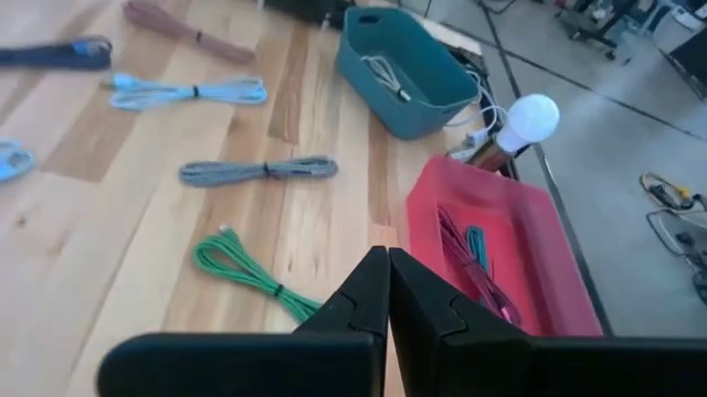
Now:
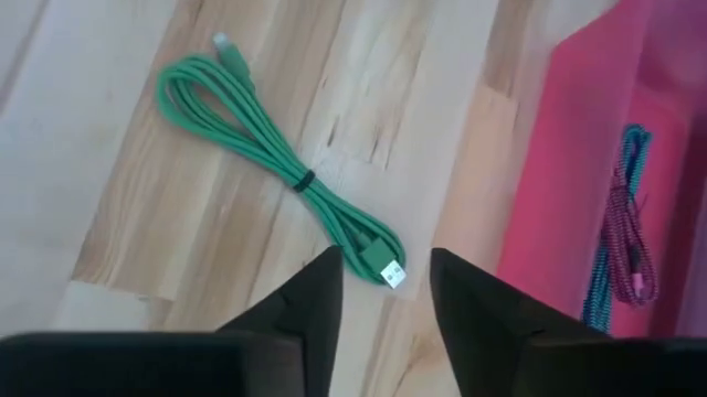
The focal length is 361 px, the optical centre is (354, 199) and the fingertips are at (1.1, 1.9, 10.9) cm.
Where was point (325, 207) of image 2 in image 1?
[293, 302]
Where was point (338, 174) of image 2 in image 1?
[298, 286]
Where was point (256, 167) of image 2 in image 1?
[249, 290]
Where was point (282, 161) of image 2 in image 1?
[264, 280]
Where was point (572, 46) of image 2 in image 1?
[413, 193]
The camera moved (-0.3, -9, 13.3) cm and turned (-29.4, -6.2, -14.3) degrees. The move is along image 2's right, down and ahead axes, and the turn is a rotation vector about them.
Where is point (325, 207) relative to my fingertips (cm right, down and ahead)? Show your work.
Match in image 1: (293, 302)
Lens distortion: small
Without the rotation = (293, 302) rotated by (29.4, 6.2, 14.3) degrees = (333, 101)
Shift in y = 101 − 207 = -106 px
Pixels from centre = 101 − 199 = -98 px
Depth = (focal length × move down − pixels from centre × move ahead) / shift = (361 × (-9) − (-98) × 13.3) / (-106) = (-3249 − (-1303.4)) / (-106) = -1945.6 / (-106) = 18.4 cm
Right of the camera = (x − centre x) × depth / focal length = (325 − 354) × 18.4 / 361 = -1.5 cm
Down from the camera = (y − centre y) × depth / focal length = (207 − 199) × 18.4 / 361 = 0.4 cm
From the fingertips = (right, down, depth) − fingertips = (-1.5, 0.4, 18.4) − (1.1, 1.9, 10.9) = (-2.6, -1.5, 7.5) cm
Would closing now pinch that exact spot? no
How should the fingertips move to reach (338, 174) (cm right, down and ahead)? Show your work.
Match in image 1: (298, 286)
Lens distortion: small
Without the rotation = (298, 286) rotated by (29.4, 6.2, 14.3) degrees = (341, 86)
Shift in y = 86 − 174 = -88 px
Pixels from centre = 86 − 199 = -113 px
Depth = (focal length × move down − pixels from centre × move ahead) / shift = (361 × (-9) − (-113) × 13.3) / (-88) = (-3249 − (-1502.9)) / (-88) = -1746.1 / (-88) = 19.8 cm
Right of the camera = (x − centre x) × depth / focal length = (338 − 354) × 19.8 / 361 = -0.9 cm
Down from the camera = (y − centre y) × depth / focal length = (174 − 199) × 19.8 / 361 = -1.4 cm
From the fingertips = (right, down, depth) − fingertips = (-0.9, -1.4, 19.8) − (1.1, 1.9, 10.9) = (-2.0, -3.3, 8.9) cm
Would closing now pinch that exact spot? no
